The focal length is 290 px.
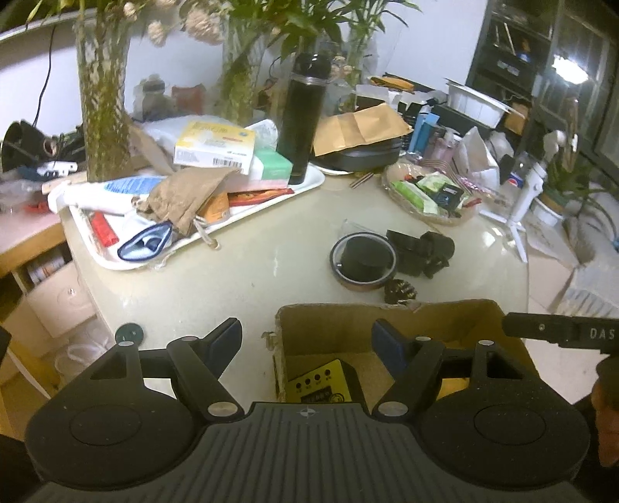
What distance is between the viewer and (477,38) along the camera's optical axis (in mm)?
903

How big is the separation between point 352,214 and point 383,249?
156 millimetres

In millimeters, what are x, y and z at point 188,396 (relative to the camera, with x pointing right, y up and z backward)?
(-31, -37, -65)

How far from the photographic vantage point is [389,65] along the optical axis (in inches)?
50.42

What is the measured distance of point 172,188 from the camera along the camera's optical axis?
0.31 metres

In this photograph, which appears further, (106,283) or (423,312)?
(106,283)

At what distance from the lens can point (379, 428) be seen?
0.05m

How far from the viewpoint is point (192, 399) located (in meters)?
0.06

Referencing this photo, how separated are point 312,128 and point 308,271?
26.4 centimetres

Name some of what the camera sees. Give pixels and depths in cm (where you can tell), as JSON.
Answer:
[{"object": "brown cardboard box", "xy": [348, 329], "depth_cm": 24.1}, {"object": "black flask", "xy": [304, 120], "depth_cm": 44.7}, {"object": "tape ring", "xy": [364, 257]}, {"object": "white tray", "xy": [127, 261], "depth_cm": 26.5}]

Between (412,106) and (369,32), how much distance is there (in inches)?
10.54

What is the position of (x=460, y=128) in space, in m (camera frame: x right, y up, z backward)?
(0.486, 0.409, -0.749)

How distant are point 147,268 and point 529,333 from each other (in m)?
0.39

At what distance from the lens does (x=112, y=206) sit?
331 mm

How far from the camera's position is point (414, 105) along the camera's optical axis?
28.03 inches

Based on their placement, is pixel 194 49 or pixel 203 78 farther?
pixel 203 78

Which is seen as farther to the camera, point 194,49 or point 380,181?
point 194,49

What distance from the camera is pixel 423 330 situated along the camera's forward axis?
0.866ft
